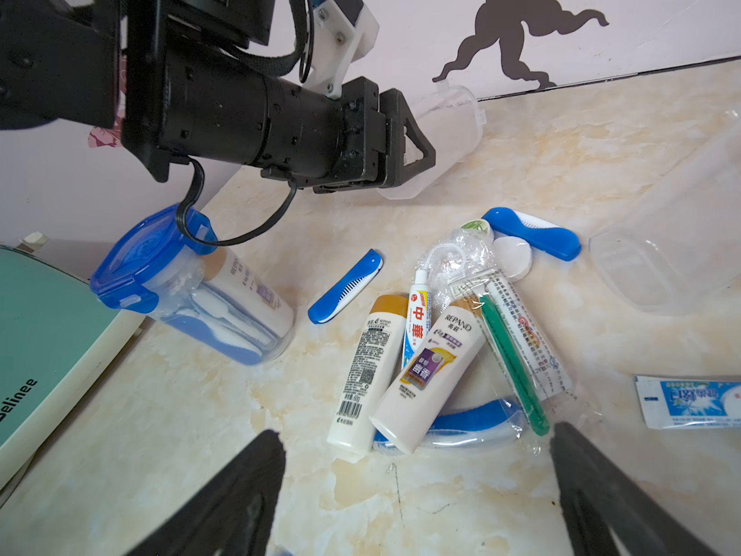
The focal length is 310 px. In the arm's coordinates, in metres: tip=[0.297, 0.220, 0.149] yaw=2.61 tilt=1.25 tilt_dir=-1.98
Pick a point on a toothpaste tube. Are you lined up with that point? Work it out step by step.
Toothpaste tube: pixel (679, 404)
Spot straight below the gripper: (497, 516)
Error right in the picture ≈ 0.115 m
Error up in the picture ≈ 0.045 m
Picture right, in the arm's axes = (cos(yaw), sin(yaw)) = (cos(2.61), sin(2.61)) = (-0.862, 0.507)
Picture up, in the arm's axes = (-sin(yaw), cos(yaw)) = (-0.507, -0.862)
Move = error right × picture right + error up × picture up = 0.115 × (-0.862, 0.507) + 0.045 × (-0.507, -0.862) = (-0.122, 0.020) m
New position = tip + move = (0.297, 0.220) + (-0.122, 0.020) = (0.175, 0.240) m
Distance to move = √((-0.122)² + 0.020²) = 0.124 m
Lined up (within 0.02 m)? 0.124 ≥ 0.02, so no
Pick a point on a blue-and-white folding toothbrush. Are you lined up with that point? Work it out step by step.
Blue-and-white folding toothbrush: pixel (349, 286)
Spot straight below the gripper: (497, 516)
Error right in the picture ≈ -0.123 m
Error up in the picture ≈ 0.190 m
Picture right, in the arm's axes = (cos(yaw), sin(yaw)) = (cos(2.61), sin(2.61)) = (-0.862, 0.507)
Picture up, in the arm's axes = (-sin(yaw), cos(yaw)) = (-0.507, -0.862)
Move = error right × picture right + error up × picture up = -0.123 × (-0.862, 0.507) + 0.190 × (-0.507, -0.862) = (0.010, -0.226) m
New position = tip + move = (0.297, 0.220) + (0.010, -0.226) = (0.307, -0.006) m
Distance to move = √(0.010² + (-0.226)²) = 0.226 m
Lined up (within 0.02 m)? 0.226 ≥ 0.02, so no
